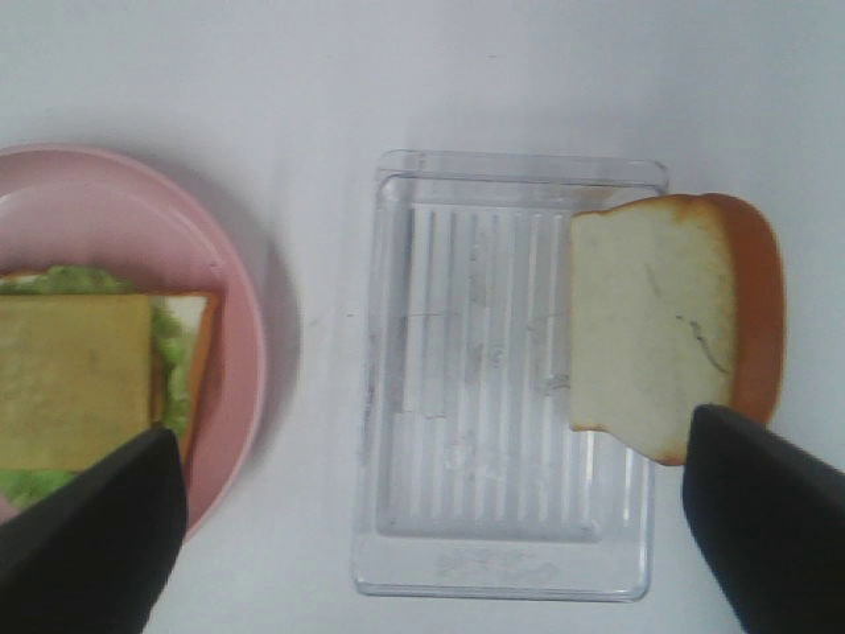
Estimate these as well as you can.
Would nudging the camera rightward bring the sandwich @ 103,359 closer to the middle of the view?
no

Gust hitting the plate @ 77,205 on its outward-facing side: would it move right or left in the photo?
right

